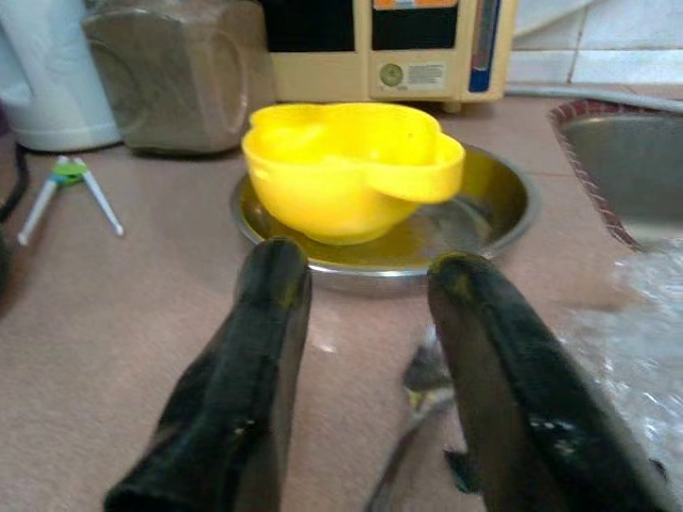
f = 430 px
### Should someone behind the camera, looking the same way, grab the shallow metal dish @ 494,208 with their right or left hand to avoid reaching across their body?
right

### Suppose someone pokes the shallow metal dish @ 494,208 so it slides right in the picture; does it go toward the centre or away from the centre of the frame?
away from the centre

